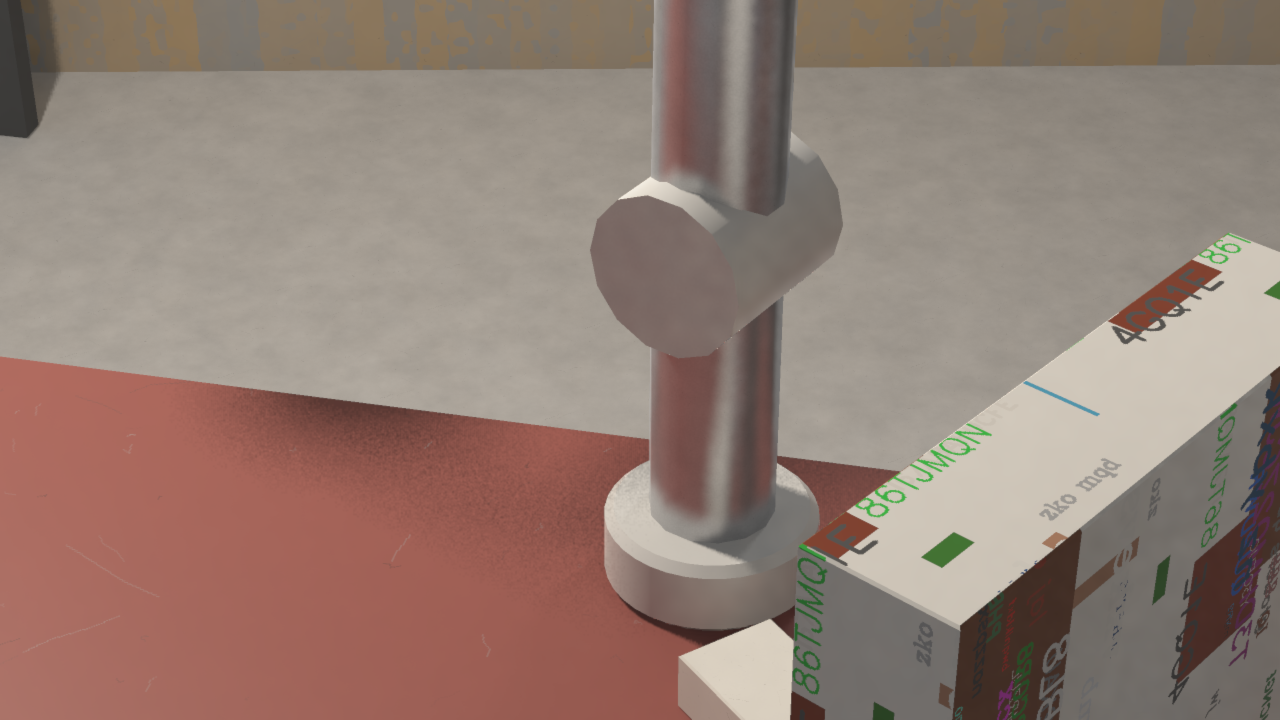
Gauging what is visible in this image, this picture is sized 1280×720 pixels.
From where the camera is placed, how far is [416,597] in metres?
1.096

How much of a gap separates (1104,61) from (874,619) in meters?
3.065

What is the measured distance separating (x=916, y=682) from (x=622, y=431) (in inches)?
87.20

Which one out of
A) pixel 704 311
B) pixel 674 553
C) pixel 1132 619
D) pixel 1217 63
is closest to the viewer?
pixel 1132 619

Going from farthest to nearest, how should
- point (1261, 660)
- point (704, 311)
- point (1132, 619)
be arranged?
1. point (704, 311)
2. point (1261, 660)
3. point (1132, 619)

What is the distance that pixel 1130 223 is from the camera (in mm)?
3232

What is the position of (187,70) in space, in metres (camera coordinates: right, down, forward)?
(-0.640, -0.409, 3.581)

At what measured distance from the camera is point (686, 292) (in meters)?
0.990

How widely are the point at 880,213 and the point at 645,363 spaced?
0.462 meters

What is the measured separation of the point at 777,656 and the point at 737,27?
0.257 meters

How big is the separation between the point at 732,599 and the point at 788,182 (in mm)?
182

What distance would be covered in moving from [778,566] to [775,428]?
5.8cm

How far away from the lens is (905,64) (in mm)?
3595

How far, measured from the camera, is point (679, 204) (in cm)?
97.3

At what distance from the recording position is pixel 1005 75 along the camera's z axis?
357.6 centimetres

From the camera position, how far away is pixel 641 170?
3345 mm

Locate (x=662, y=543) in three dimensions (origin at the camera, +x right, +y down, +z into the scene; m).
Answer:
(0.010, 0.078, 1.071)

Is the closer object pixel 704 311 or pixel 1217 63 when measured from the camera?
pixel 704 311

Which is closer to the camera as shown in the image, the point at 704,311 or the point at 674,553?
the point at 704,311

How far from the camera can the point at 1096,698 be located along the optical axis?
0.695 meters

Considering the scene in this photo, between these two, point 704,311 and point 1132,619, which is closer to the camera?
point 1132,619

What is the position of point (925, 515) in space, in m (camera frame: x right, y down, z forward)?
(0.073, 0.040, 0.650)

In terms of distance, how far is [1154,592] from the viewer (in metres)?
0.698
